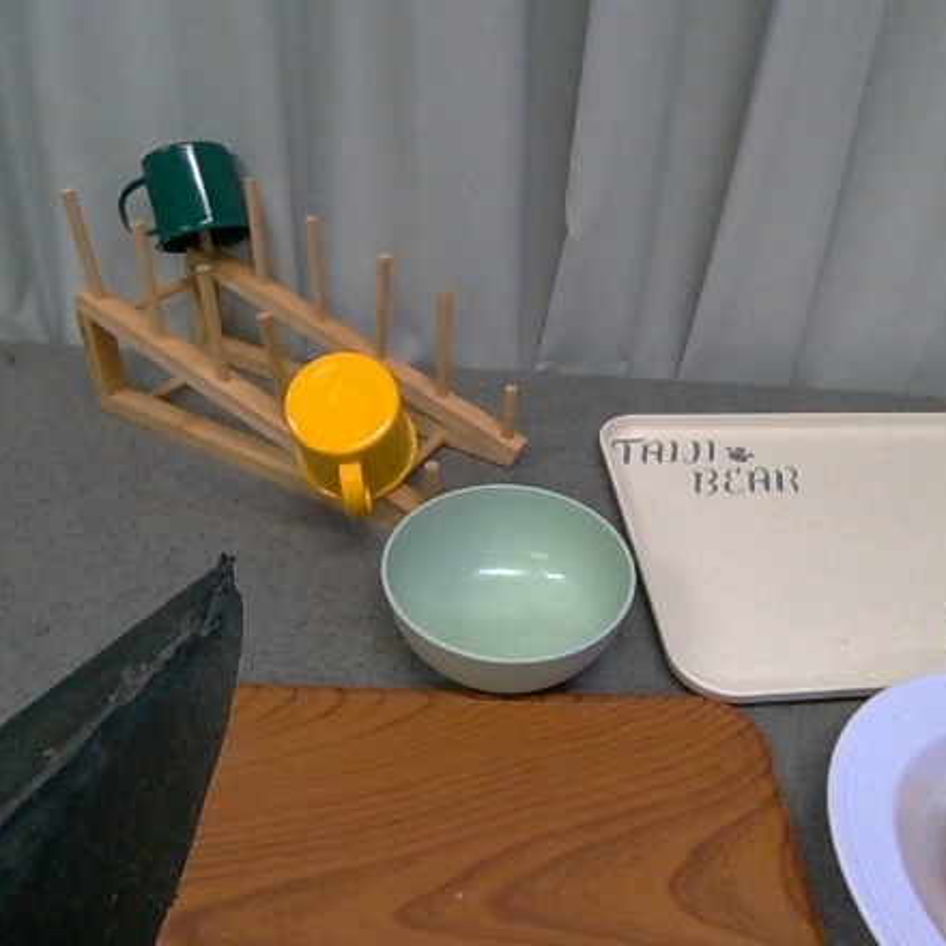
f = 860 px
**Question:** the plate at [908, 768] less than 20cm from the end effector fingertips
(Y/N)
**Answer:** N

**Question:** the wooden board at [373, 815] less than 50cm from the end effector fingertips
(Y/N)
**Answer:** Y

